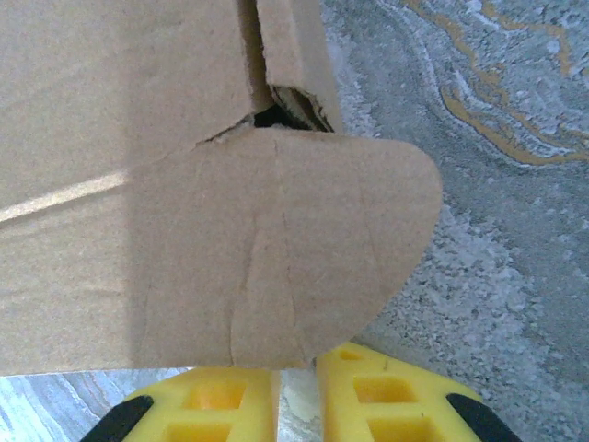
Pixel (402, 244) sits 0.058 metres from the camera.
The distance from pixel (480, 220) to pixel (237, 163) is 0.058 metres.
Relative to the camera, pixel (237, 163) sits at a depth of 0.061 metres.
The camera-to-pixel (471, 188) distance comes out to 0.084 metres.
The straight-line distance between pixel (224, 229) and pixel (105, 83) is 0.039 metres.
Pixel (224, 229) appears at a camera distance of 0.061 metres.
